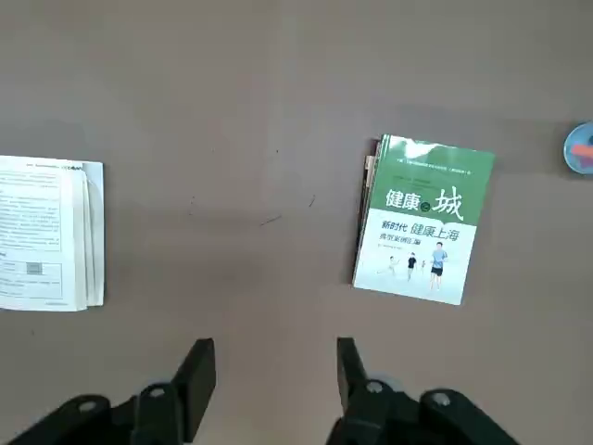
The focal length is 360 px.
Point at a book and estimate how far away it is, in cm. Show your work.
Position in the image: (429, 185)
Edge pixels: (408, 296), (436, 143)
Size in the image = √((436 - 408)² + (296 - 143)²) = 156 px
True size ≈ 24.0 cm
Distance from the camera = focal length × true size / size in the image = 360 × 24.0 / 156 = 55.4 cm
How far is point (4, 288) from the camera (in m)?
0.557
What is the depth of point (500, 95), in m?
0.568
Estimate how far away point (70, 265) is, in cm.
55.9
